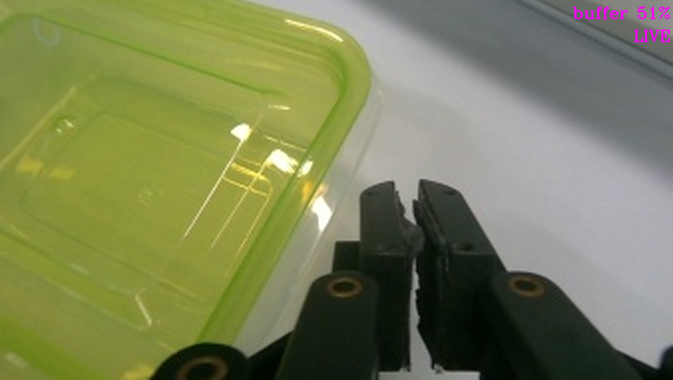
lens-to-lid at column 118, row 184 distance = 17.1 centimetres
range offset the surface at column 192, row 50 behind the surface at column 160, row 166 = 2.6 centimetres
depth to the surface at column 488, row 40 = 17.6 centimetres
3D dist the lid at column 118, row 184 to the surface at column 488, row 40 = 15.8 centimetres
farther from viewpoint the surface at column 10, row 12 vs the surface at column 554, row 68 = the surface at column 10, row 12
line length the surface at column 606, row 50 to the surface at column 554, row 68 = 2.3 centimetres
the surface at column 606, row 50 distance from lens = 16.6 centimetres
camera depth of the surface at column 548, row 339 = 5.5 centimetres
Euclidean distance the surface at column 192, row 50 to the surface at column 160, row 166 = 5.9 centimetres
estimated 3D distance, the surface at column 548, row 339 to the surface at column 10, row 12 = 27.3 centimetres
